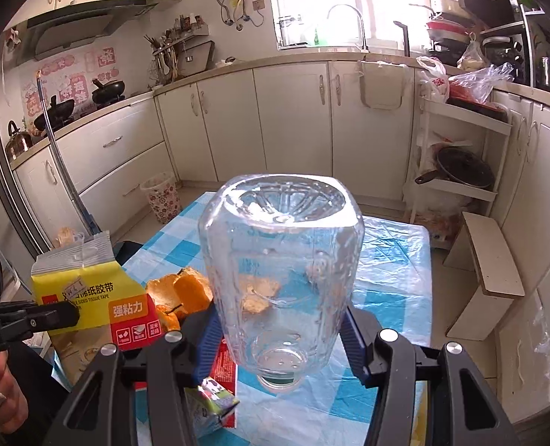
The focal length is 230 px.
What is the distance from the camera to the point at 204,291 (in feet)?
0.796

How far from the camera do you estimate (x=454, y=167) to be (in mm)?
672

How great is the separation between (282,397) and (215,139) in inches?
51.94

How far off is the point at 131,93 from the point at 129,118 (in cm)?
66.2

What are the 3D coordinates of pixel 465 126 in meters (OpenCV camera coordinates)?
(0.791, -0.423, 0.654)

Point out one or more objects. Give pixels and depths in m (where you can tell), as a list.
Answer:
- flowered waste bin [163,202]: 1.192 m
- clear plastic bottle [281,261]
- small carton [210,400]: 0.140 m
- pan [465,168]: 0.649 m
- low wooden step [487,261]

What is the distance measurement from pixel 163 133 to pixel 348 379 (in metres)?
1.650

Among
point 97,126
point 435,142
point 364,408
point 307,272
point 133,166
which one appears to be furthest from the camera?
point 133,166

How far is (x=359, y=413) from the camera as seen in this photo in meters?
0.150

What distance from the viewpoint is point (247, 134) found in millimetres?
1170

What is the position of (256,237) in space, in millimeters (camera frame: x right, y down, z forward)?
(-6, 4, 69)

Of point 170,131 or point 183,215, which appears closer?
point 183,215

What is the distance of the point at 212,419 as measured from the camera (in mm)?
128

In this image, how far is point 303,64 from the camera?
32.97 inches

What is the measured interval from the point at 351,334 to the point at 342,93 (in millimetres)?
1006

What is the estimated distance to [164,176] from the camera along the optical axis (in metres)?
1.275

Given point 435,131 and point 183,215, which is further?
point 435,131

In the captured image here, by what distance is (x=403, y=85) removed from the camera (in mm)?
629
